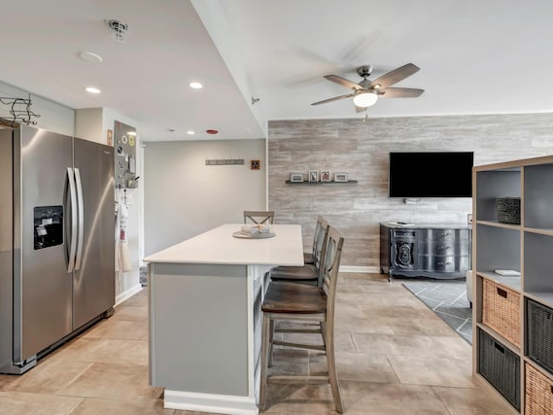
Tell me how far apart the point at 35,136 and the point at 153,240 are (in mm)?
3339

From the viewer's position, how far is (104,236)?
2854 mm

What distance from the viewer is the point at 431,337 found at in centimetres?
264

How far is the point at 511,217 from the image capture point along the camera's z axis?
66.0 inches

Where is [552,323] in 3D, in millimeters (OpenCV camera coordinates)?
(1312, 550, 1399)

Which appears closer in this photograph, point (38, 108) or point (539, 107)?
point (38, 108)

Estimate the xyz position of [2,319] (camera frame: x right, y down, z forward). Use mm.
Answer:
(-1937, 789, 1990)

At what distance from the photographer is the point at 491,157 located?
466 centimetres

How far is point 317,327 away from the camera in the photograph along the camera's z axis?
2.86m

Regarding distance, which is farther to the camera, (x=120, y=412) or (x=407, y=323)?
(x=407, y=323)

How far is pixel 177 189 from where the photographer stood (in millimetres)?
5113

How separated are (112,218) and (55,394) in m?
1.63

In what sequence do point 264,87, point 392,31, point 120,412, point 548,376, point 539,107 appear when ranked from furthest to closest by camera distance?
point 539,107 → point 264,87 → point 392,31 → point 120,412 → point 548,376

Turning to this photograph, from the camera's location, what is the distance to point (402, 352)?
7.79 ft

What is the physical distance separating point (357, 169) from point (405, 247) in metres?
1.43

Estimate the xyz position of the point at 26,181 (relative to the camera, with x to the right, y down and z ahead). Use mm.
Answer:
(-1798, -189, 2030)

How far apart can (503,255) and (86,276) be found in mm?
3345

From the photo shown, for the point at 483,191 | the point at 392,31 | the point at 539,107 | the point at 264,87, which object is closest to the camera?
the point at 483,191

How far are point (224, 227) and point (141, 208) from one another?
251cm

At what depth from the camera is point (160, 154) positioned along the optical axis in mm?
5106

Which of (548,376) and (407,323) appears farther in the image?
(407,323)

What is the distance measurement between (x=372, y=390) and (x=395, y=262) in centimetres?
274

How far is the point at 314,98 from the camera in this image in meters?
3.92
